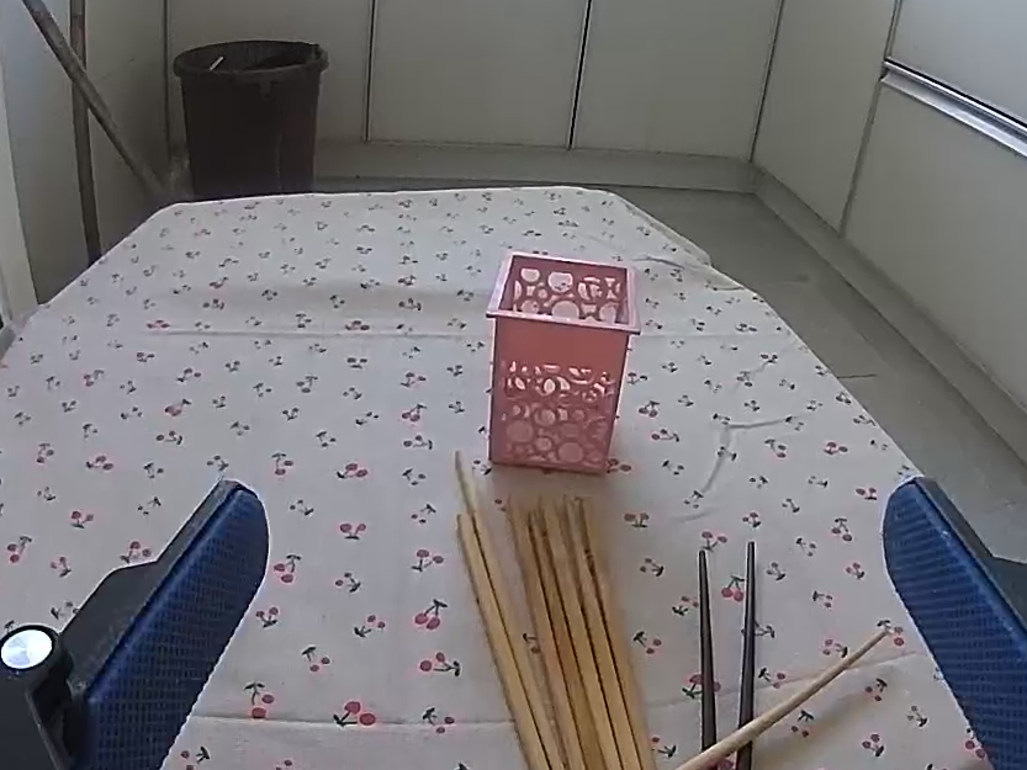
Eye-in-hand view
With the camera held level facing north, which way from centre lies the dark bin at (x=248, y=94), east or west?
west

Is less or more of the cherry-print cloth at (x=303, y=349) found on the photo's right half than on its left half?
less

